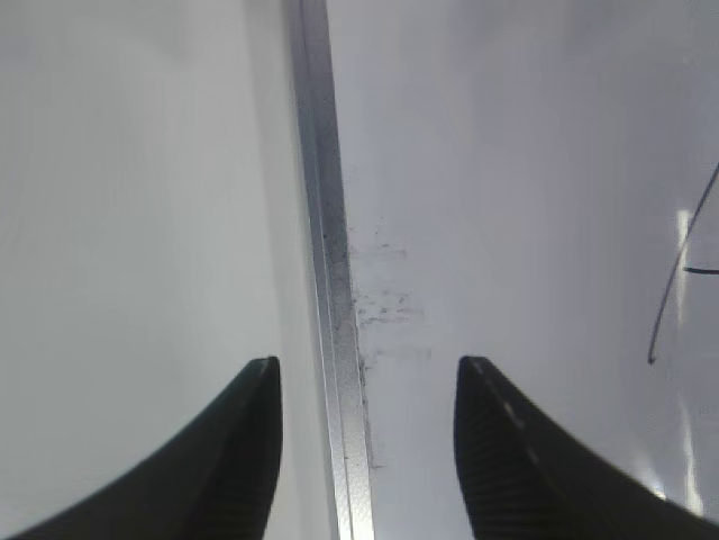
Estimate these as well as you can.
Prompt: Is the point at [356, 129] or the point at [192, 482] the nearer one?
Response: The point at [192, 482].

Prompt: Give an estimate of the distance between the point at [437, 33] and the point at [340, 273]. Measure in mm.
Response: 112 millimetres.

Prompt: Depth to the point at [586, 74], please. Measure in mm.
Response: 254 millimetres.

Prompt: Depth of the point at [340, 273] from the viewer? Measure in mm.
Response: 245 millimetres.

